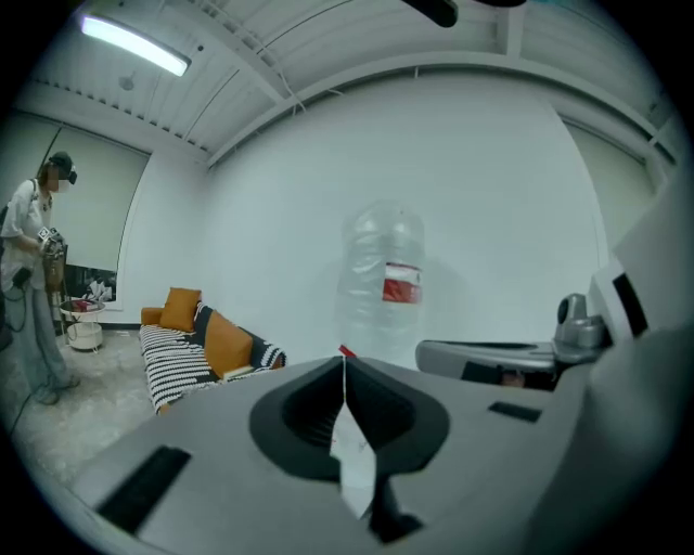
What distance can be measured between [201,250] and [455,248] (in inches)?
100.10

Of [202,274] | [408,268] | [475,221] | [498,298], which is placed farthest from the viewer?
[202,274]

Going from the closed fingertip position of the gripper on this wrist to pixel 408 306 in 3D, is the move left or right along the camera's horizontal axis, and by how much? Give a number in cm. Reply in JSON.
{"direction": "right", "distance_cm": 15.6}

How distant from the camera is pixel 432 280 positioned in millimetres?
611

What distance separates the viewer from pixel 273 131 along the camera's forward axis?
1.317m

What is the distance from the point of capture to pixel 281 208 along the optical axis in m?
1.044

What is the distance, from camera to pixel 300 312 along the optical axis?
0.874 m

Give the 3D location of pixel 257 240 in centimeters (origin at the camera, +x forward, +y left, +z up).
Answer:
(112.1, 66.4, 28.0)

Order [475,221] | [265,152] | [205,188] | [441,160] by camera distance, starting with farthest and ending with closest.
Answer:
[205,188] → [265,152] → [441,160] → [475,221]

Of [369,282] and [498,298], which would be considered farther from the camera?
[498,298]

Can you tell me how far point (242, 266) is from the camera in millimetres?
1173

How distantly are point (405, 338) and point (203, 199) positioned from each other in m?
3.083

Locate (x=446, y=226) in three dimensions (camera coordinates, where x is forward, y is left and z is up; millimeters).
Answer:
(605, -416, 215)

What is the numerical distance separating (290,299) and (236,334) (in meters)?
0.428

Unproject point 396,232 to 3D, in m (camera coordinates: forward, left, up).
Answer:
(0.416, -0.132, 0.120)

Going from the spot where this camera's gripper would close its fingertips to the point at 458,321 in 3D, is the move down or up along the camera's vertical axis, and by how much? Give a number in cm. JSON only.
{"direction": "down", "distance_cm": 11.7}

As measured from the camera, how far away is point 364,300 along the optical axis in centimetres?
42.2

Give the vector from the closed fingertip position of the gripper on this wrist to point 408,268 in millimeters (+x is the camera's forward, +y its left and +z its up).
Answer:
(304, -154, 77)

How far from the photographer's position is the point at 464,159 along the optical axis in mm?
576

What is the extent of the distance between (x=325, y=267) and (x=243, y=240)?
0.876 metres

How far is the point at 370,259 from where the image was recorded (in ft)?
1.392

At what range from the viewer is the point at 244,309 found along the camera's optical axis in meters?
1.106

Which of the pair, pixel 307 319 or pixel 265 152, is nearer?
pixel 307 319

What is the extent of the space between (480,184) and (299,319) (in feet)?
3.661

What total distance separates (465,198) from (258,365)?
1384 mm

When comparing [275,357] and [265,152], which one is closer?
[275,357]

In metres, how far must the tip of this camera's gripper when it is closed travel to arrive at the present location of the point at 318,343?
0.769
